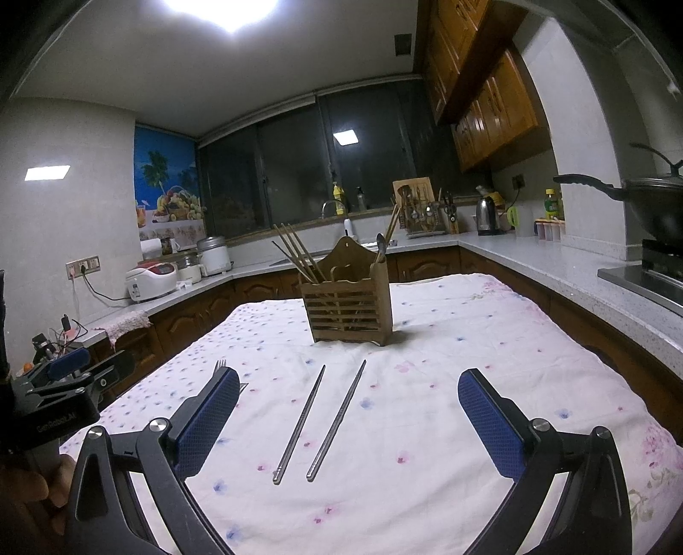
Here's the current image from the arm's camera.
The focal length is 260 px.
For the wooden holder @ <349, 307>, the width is 158mm.
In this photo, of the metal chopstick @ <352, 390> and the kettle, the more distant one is the kettle.
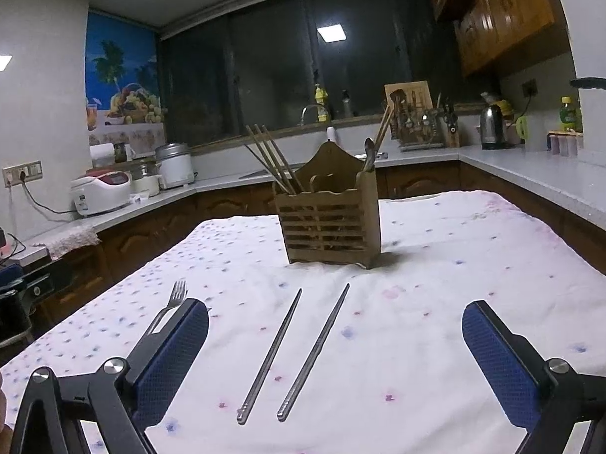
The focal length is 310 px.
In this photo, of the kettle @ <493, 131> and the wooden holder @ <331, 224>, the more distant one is the kettle.
